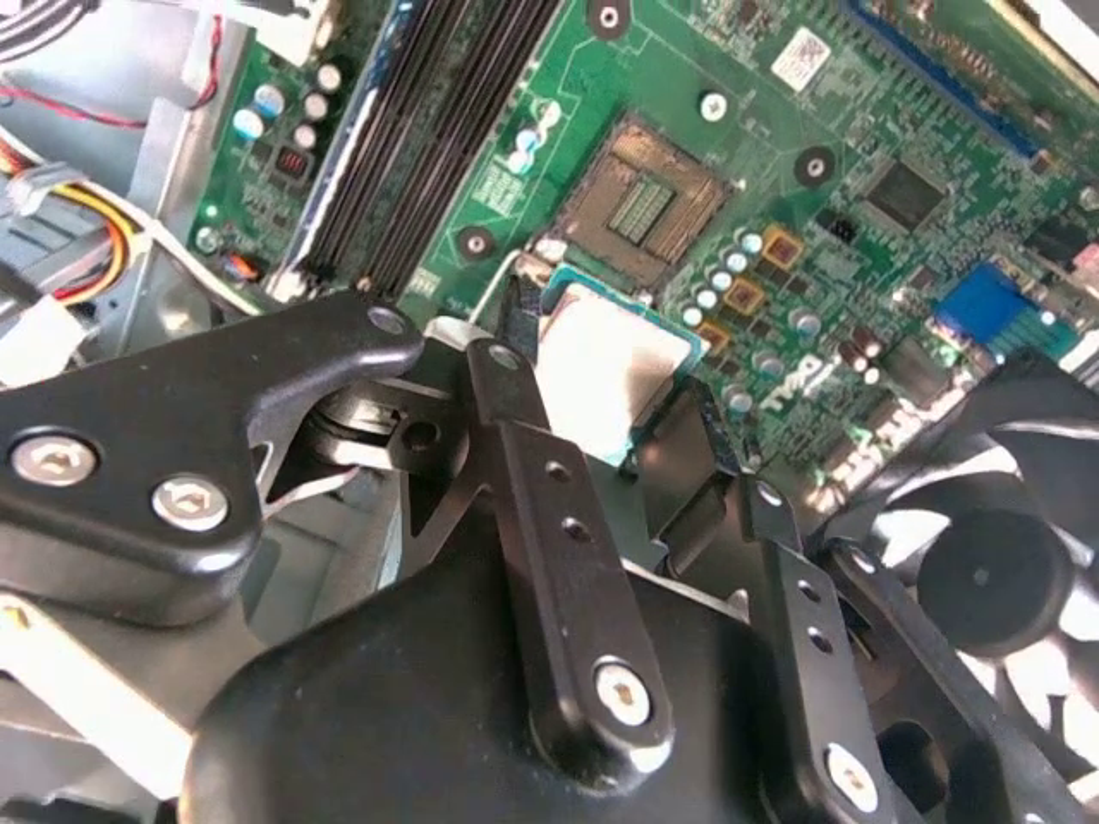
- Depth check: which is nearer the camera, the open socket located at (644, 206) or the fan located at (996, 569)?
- the fan
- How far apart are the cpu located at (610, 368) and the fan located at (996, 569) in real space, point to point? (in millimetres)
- 103 mm
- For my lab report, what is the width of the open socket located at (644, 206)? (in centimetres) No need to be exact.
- 4 cm
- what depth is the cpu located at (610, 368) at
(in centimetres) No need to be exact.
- 15 cm
